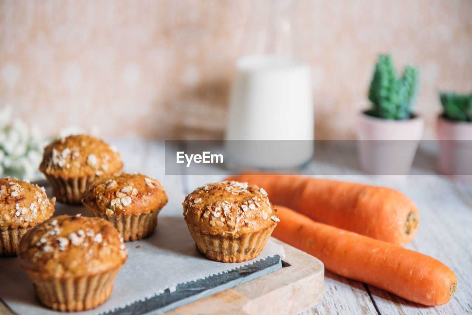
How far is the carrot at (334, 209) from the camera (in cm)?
81.5
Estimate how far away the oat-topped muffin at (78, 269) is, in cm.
66.0
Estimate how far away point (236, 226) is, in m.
0.719
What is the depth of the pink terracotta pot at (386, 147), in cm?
97.3
